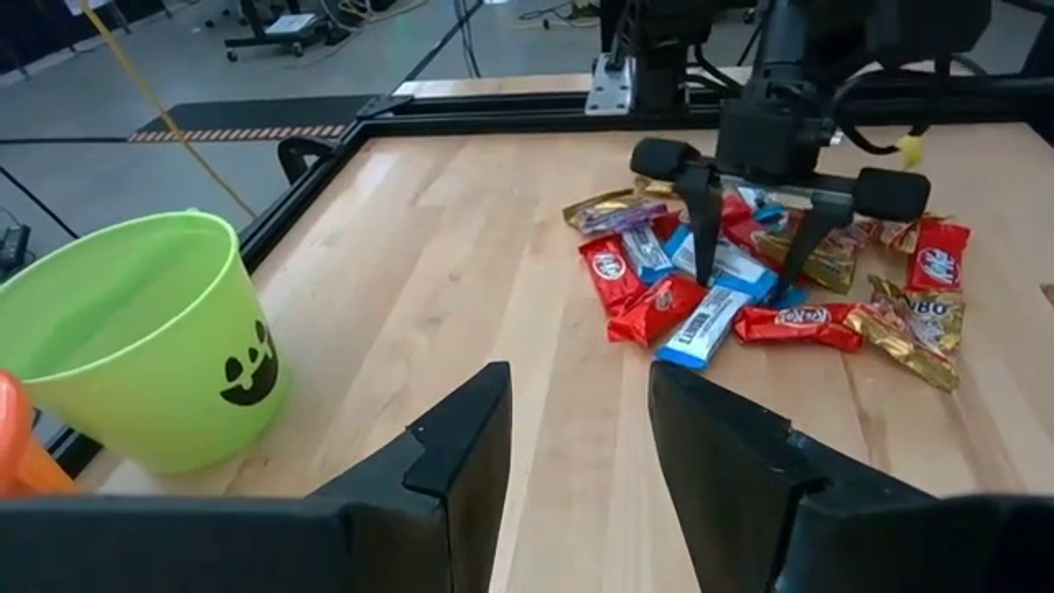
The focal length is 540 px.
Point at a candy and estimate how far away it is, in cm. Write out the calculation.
Position in the image: (652, 315)
Opposite edges: (643, 297), (669, 329)
Size in the image = sqrt((669 - 643)^2 + (329 - 297)^2) = 41 px
Physical size: about 2.9 cm
Depth = focal length * physical size / size in the image = 540 * 2.9 / 41 = 38.2 cm
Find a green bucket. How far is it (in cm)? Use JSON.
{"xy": [140, 354], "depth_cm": 26.6}
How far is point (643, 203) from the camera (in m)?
0.481
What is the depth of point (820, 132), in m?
0.310
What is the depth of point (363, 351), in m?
0.404
